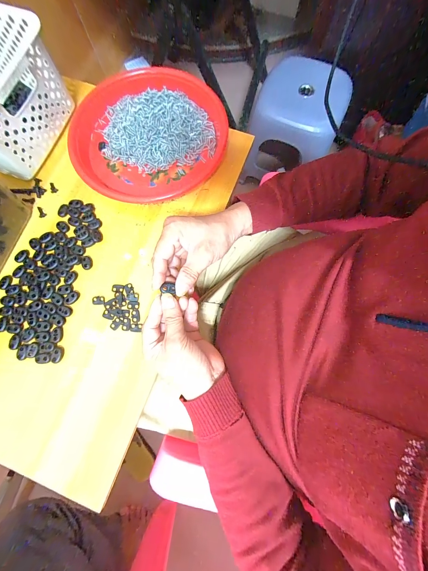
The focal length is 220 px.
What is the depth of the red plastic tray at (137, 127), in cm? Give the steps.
Endpoints: (67, 135), (228, 135)
True size: about 26.3 cm
Size in pixels = 228 - 67 = 161 px
Distance from the camera = focal length * true size / size in pixels = 220 * 26.3 / 161 = 35.9 cm
